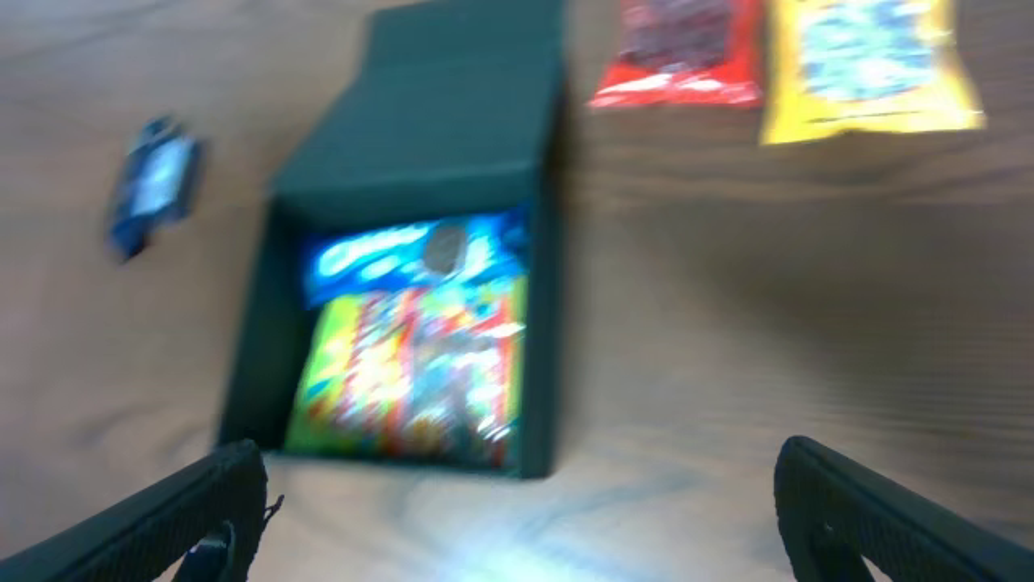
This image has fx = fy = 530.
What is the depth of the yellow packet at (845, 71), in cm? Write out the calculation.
Physical size ≈ 12.0 cm
Opposite edges: (773, 71), (963, 71)
Size in pixels = 963 − 773 = 190 px
Distance from the camera = focal length × physical size ÷ size in pixels = 530 × 12.0 ÷ 190 = 33.5 cm
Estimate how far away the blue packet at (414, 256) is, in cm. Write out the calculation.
Physical size ≈ 4.4 cm
Opposite edges: (410, 223), (419, 285)
Size in pixels = √((419 − 410)² + (285 − 223)²) = 63 px
Distance from the camera = focal length × physical size ÷ size in pixels = 530 × 4.4 ÷ 63 = 37.0 cm
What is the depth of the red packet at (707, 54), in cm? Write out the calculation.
Physical size ≈ 9.6 cm
Opposite edges: (619, 54), (756, 54)
Size in pixels = 756 − 619 = 137 px
Distance from the camera = focal length × physical size ÷ size in pixels = 530 × 9.6 ÷ 137 = 37.1 cm
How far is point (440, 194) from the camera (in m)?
0.349
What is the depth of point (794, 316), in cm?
32.6
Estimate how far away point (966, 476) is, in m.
0.278
